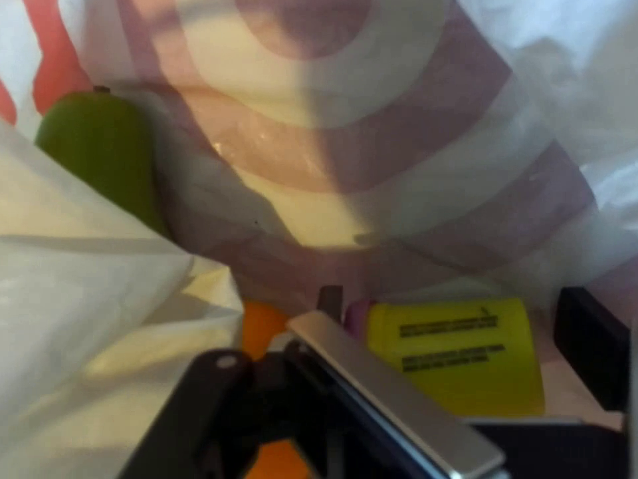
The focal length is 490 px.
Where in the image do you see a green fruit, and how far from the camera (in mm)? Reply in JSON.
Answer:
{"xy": [97, 150], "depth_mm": 171}

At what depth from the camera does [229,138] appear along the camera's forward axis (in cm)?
17.9

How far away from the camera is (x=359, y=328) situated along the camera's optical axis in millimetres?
151

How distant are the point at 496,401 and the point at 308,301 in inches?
3.50

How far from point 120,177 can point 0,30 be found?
7.8 centimetres

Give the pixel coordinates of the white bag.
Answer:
(33, 286)

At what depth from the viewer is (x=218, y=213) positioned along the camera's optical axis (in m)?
0.196

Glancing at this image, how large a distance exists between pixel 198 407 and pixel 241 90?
113 millimetres

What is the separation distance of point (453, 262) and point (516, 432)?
3.42 inches

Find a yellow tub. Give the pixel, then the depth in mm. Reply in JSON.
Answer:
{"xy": [459, 362], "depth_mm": 135}

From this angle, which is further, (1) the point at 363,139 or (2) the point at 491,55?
(1) the point at 363,139

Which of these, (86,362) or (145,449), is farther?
(86,362)

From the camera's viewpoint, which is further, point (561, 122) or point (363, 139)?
point (363, 139)

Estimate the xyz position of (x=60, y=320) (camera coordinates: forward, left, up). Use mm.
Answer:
(121, 61, -19)

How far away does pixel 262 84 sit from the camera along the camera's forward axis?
0.166m

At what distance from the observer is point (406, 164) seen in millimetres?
160

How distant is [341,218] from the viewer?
6.99 inches

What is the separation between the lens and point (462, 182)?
0.512 feet

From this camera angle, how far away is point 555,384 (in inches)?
6.91

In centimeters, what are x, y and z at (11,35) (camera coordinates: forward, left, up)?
(19.3, 11.4, 7.6)
